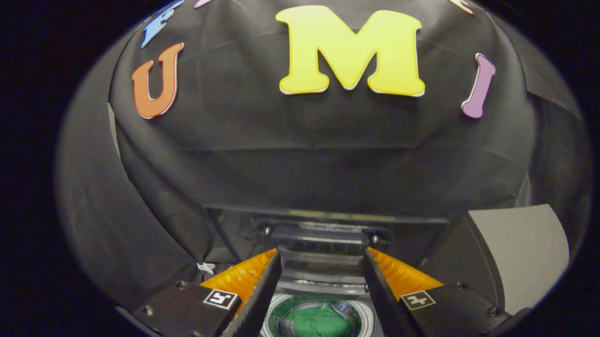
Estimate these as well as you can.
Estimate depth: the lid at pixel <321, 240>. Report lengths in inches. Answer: 8.2 inches
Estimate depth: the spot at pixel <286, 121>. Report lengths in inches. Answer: 19.1 inches
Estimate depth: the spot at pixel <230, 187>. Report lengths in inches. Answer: 25.6 inches
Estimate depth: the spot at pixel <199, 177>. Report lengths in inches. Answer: 25.3 inches
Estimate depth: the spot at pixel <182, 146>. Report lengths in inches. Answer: 22.3 inches
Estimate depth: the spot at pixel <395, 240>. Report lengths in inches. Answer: 8.3 inches
